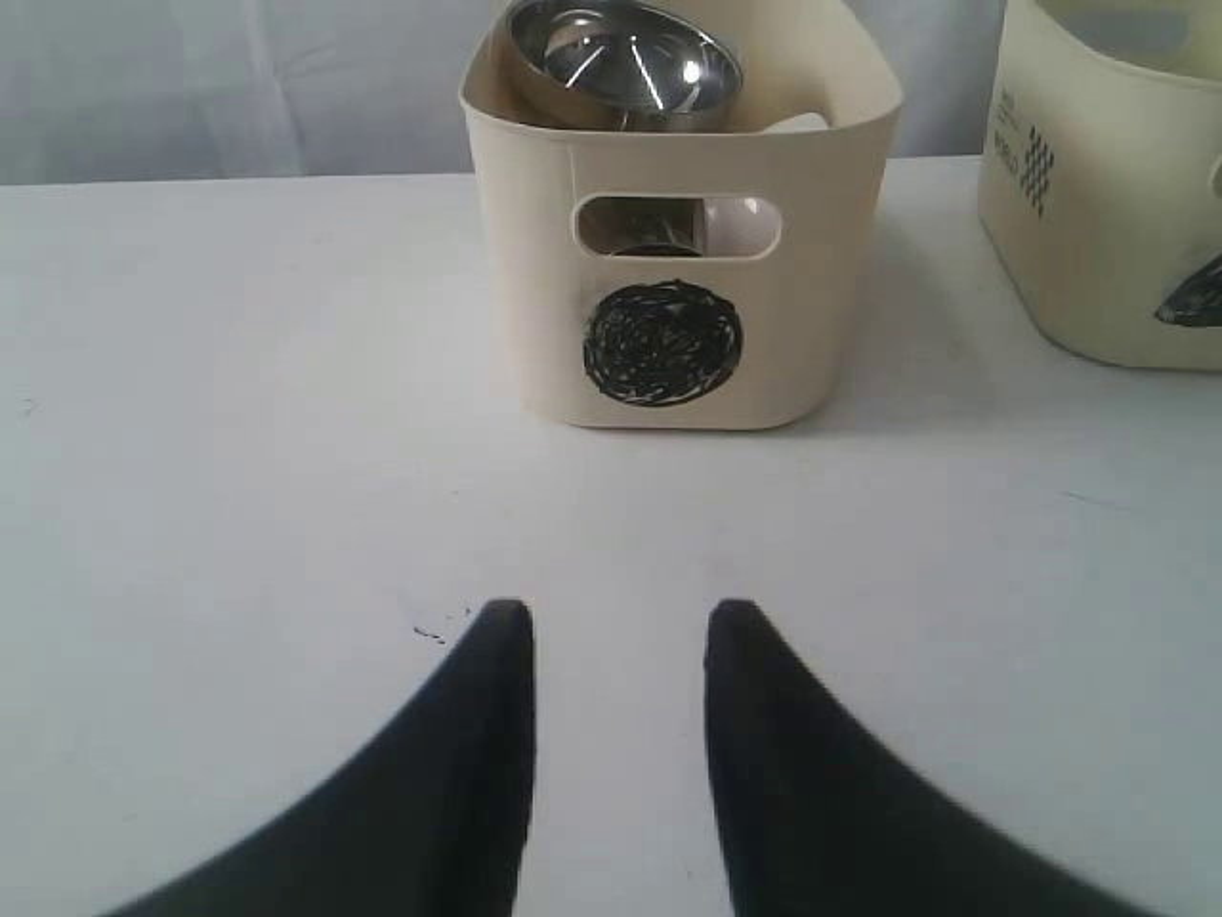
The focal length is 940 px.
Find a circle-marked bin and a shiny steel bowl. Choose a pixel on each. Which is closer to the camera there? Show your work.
Circle-marked bin: at (722, 342), depth ≈ 37.9 cm
Shiny steel bowl: at (596, 65), depth ≈ 47.9 cm
Compare the depths: 37.9 < 47.9
Closer: circle-marked bin
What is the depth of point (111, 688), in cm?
31.2
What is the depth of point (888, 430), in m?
0.428
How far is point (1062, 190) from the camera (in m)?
0.461
